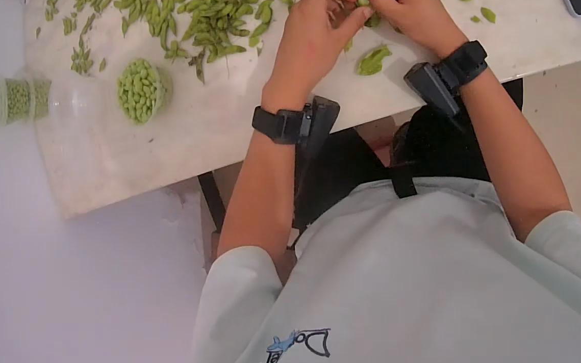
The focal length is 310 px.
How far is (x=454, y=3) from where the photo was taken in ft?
0.999

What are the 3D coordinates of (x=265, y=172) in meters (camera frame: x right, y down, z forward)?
(-0.026, -0.009, 0.330)

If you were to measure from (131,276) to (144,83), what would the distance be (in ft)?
1.900

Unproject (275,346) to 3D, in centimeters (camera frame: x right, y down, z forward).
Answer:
(-1.6, 15.3, 26.1)

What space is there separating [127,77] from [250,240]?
0.972 ft

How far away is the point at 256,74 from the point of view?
0.399 m

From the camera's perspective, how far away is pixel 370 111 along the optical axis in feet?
1.201

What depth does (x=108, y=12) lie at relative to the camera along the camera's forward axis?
1.457ft

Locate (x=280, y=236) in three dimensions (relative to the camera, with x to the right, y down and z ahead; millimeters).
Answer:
(-12, 64, 365)

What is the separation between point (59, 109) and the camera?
1.751 feet

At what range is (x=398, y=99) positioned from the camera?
1.170ft

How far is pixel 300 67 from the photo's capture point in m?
0.296

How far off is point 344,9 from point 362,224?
261 millimetres

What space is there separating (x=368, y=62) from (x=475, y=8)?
6.35 inches

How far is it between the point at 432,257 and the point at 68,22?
773 millimetres

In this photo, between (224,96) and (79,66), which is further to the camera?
(79,66)

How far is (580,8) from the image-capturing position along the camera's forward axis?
0.763 ft

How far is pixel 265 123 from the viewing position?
32.3 cm

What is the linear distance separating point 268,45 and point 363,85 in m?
0.135
